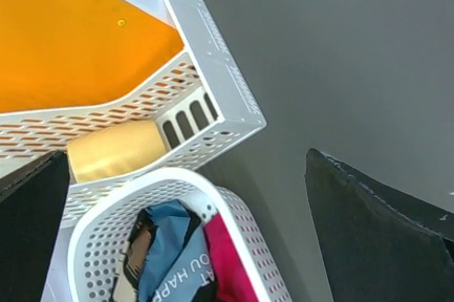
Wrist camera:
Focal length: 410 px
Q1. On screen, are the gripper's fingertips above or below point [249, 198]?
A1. Above

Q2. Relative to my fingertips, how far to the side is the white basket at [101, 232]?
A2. 9.9 cm left

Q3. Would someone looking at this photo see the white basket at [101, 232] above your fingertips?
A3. No

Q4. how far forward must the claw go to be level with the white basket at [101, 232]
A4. Roughly 11.7 cm

